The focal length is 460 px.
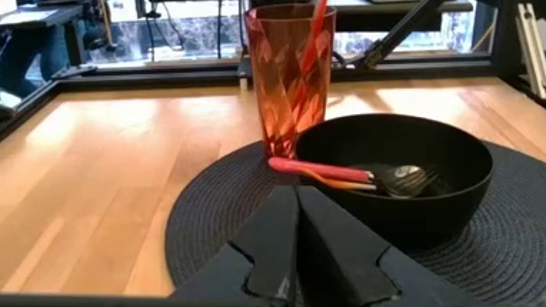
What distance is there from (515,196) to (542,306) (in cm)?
14.1

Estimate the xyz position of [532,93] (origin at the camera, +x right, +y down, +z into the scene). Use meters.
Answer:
(0.382, -0.089, 0.697)

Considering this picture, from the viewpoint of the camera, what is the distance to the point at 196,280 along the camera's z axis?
65 millimetres

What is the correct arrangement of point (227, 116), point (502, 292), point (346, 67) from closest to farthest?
point (502, 292) < point (227, 116) < point (346, 67)

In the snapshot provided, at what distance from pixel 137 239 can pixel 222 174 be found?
122mm

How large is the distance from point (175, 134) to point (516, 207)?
0.389 m

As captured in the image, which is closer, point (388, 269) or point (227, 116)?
point (388, 269)

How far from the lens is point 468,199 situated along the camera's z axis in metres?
0.345

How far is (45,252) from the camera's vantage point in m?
0.382

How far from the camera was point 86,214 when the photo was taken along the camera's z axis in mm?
429

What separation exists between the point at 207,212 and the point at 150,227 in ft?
0.173

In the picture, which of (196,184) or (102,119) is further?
(102,119)

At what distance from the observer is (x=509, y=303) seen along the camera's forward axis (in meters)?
0.319

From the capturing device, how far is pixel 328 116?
0.637 meters

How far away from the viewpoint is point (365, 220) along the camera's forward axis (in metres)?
0.353

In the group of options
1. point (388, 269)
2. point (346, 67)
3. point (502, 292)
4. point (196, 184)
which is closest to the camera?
point (388, 269)

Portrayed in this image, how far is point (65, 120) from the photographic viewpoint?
645mm

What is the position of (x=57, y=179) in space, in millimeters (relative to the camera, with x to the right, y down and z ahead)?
(-236, 28, 493)

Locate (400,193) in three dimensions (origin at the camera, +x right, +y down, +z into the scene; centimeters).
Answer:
(11.2, 3.5, 41.6)

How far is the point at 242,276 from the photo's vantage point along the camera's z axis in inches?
2.58

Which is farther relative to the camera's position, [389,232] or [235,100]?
[235,100]

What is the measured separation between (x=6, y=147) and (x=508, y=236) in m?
0.565

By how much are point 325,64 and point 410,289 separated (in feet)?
1.344
